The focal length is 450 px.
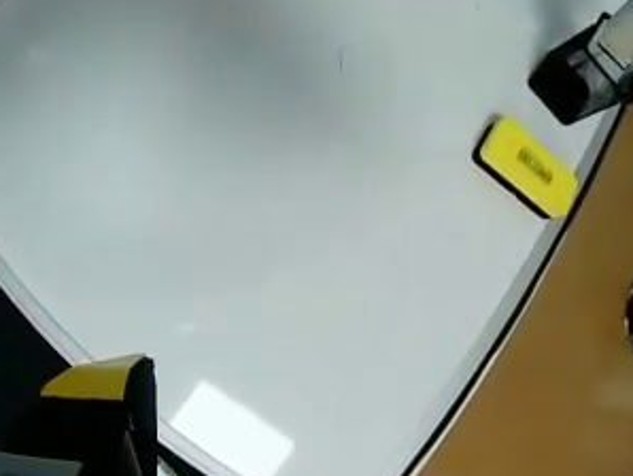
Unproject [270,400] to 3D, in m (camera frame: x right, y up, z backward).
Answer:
(-0.041, -0.131, -0.346)

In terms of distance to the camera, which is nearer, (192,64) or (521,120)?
(192,64)

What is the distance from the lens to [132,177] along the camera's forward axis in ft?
1.112

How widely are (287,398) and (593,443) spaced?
4.987 ft

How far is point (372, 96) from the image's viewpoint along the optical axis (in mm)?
385

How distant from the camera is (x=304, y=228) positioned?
0.363 m

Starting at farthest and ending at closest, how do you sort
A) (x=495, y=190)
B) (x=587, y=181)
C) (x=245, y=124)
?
1. (x=587, y=181)
2. (x=495, y=190)
3. (x=245, y=124)

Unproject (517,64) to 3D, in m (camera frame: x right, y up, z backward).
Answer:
(0.213, 0.185, -0.421)

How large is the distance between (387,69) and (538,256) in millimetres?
237

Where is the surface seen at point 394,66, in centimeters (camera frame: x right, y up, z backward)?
(6.9, 15.9, -39.1)

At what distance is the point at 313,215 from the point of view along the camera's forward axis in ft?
1.200

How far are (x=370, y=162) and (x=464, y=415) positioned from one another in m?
1.096

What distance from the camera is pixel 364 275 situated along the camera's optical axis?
1.214 ft

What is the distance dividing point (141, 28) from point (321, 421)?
1.203 feet

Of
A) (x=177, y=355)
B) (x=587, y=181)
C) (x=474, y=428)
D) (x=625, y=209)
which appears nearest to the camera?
(x=177, y=355)

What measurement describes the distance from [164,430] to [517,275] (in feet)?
1.138

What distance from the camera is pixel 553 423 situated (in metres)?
1.269

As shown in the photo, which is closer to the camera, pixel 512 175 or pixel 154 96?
pixel 154 96

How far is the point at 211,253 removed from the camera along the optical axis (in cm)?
34.7

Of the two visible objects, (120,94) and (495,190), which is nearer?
(120,94)

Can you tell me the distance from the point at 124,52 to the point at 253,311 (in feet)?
0.801

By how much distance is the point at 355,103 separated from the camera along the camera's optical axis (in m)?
0.381

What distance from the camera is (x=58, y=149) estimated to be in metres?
0.327
